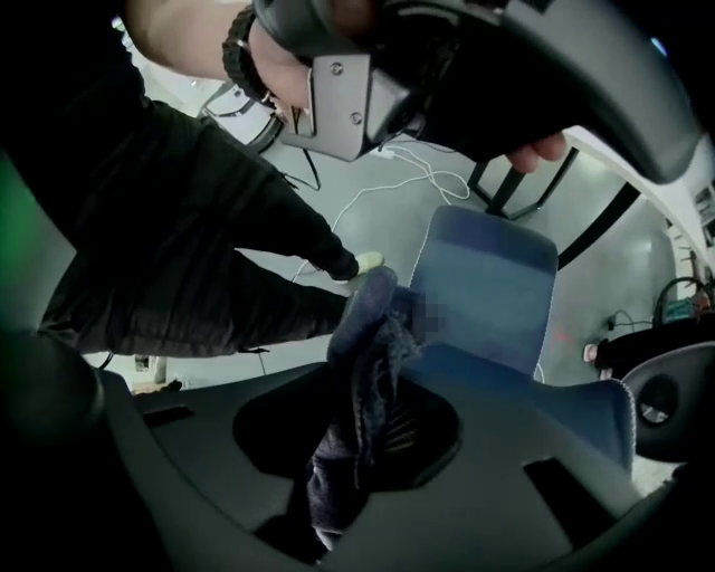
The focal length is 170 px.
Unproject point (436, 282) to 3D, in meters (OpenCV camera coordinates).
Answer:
(0.202, 0.001, 0.403)

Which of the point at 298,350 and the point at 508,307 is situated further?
the point at 298,350

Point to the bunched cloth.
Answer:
(369, 307)

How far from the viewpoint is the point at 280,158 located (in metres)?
1.532

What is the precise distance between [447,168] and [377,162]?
497mm

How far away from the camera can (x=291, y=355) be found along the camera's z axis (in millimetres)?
964

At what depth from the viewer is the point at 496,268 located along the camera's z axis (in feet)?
1.165

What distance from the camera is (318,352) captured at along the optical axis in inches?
36.11

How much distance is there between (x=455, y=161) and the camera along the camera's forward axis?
2.931 ft

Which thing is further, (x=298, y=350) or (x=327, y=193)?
(x=327, y=193)

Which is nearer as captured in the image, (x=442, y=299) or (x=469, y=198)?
(x=442, y=299)

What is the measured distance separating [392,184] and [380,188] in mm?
83

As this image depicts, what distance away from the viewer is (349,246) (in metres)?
0.999

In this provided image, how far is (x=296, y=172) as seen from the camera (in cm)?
135.2

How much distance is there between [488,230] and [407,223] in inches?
22.46

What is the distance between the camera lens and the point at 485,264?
36.8 cm

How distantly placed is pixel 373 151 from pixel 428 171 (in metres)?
0.461

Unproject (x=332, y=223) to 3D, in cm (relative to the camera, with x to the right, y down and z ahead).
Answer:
(-15.8, -38.1, 107.6)
